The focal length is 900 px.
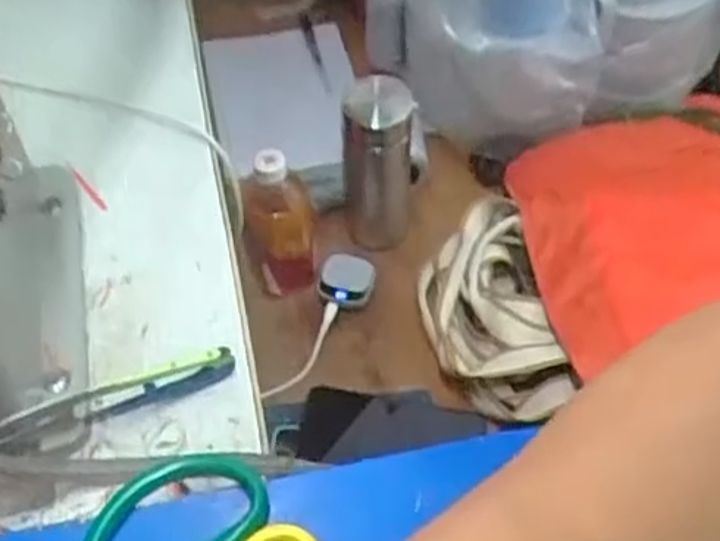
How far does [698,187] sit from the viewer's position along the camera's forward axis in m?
1.003

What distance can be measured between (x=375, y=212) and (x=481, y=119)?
0.535ft

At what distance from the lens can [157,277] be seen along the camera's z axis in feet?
1.659

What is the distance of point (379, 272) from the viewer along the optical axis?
1.000 m

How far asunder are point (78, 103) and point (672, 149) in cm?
70.7

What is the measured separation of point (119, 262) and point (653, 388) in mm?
308

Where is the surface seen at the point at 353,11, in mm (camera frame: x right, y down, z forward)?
(-9, -368, 1281)

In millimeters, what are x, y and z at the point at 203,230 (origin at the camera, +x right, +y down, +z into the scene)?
(-90, -23, 515)

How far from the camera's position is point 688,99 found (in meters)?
1.114

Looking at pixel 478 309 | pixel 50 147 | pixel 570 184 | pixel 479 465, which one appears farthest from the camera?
pixel 570 184

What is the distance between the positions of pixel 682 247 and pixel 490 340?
0.806ft

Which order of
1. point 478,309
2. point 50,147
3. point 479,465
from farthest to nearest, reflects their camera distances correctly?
point 478,309
point 50,147
point 479,465

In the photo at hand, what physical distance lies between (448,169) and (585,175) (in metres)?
0.153

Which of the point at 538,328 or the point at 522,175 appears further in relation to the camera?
the point at 522,175

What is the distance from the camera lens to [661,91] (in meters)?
1.100

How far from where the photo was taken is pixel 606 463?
0.288m

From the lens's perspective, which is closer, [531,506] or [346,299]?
[531,506]

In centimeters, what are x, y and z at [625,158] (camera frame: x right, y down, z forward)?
(30.3, -12.9, 103.6)

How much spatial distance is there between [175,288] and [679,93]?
81.3cm

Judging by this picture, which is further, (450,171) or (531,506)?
(450,171)

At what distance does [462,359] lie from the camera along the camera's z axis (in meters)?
0.898

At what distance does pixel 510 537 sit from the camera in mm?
264

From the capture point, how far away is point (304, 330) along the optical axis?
3.199 feet
